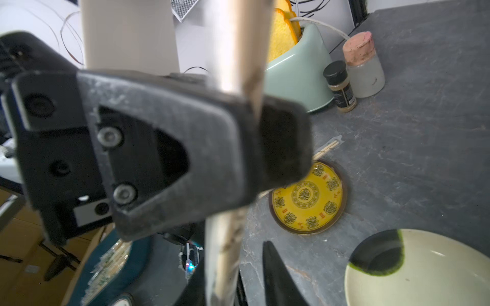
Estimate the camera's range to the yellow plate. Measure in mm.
328 mm.
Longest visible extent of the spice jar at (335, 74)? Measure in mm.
109 mm.
